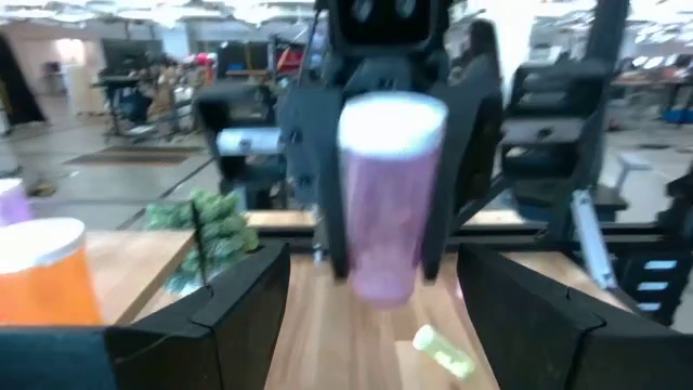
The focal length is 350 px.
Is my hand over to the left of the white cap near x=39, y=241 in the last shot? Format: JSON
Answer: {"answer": false}
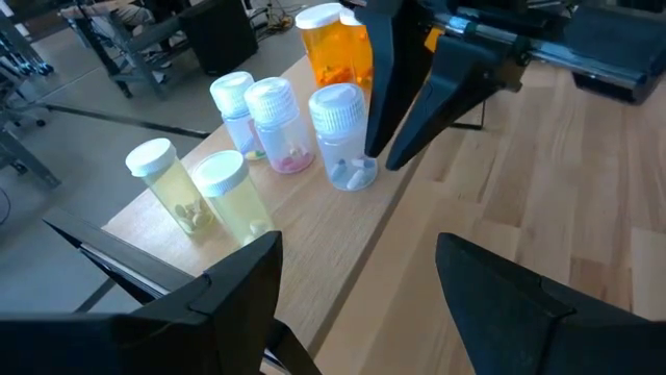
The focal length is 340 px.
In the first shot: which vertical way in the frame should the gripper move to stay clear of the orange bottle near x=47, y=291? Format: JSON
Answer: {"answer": "up"}
